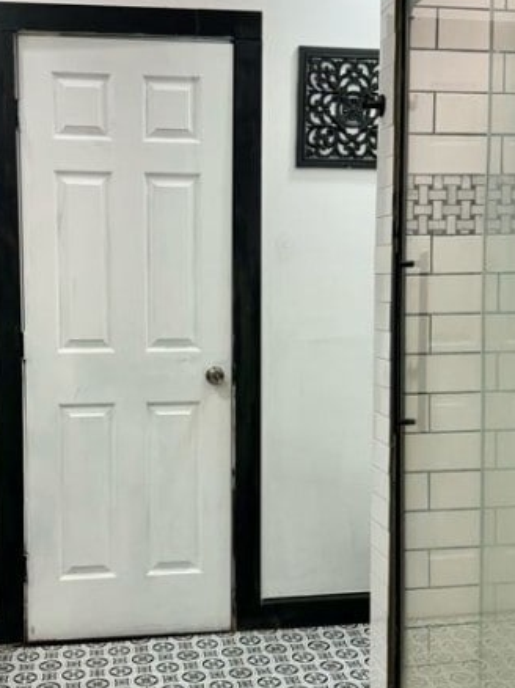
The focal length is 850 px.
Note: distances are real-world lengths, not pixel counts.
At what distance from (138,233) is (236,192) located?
360 mm

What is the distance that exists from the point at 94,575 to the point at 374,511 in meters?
1.10

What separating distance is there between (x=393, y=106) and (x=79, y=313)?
1263mm

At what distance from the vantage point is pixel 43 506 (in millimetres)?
2879

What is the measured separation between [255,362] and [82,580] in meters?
0.96

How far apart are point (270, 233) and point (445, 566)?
1348 millimetres

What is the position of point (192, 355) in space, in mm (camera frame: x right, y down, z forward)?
(-227, 41, 2949)

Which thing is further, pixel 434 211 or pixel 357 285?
pixel 357 285

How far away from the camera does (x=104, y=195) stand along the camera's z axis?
2863 mm

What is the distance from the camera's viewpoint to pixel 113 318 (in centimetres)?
290

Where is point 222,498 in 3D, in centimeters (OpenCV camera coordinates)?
(-13, 55, 299)

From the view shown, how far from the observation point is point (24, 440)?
286cm

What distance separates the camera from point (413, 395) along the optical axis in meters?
2.18

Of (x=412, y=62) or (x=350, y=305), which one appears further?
(x=350, y=305)

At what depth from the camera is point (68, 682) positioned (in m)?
2.62

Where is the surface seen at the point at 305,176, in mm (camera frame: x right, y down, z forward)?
(164, -578, 2968)

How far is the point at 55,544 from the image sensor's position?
2890mm

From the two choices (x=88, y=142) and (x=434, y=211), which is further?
(x=88, y=142)

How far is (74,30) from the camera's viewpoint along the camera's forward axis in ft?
9.17

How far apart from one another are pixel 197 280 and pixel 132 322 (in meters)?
0.26

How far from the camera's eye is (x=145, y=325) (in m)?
2.92
